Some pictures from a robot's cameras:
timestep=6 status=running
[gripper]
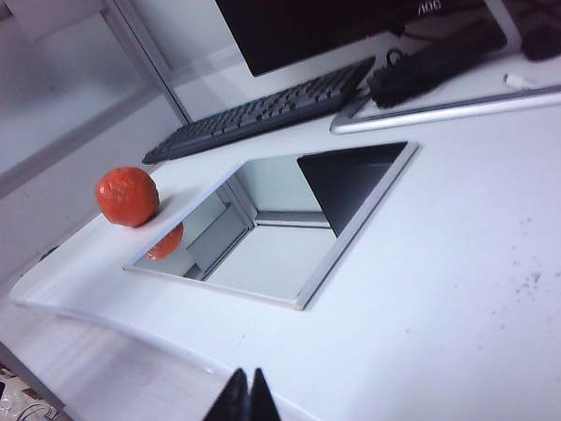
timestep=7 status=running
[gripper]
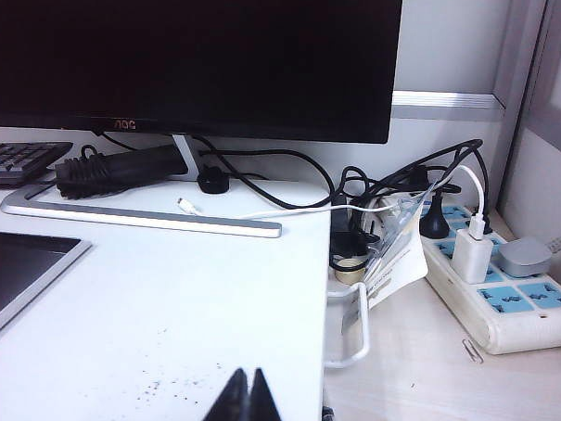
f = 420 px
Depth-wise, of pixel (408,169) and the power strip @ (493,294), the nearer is the power strip @ (493,294).
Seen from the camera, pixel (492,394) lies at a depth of 30.6 centimeters.
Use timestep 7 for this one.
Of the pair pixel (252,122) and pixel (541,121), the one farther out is pixel (541,121).
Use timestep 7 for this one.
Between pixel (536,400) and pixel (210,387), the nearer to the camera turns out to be pixel (210,387).
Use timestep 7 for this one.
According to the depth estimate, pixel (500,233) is 53.9 centimeters from the camera.
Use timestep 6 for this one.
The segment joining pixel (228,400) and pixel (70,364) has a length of 37.5 centimeters.
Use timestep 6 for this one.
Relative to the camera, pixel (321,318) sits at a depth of 25.3 centimeters.
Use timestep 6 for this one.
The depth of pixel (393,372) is 20.1 centimeters.
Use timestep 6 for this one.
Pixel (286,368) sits 23.3 centimeters from the camera.
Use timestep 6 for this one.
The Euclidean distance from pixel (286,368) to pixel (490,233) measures 14.2 centimeters.
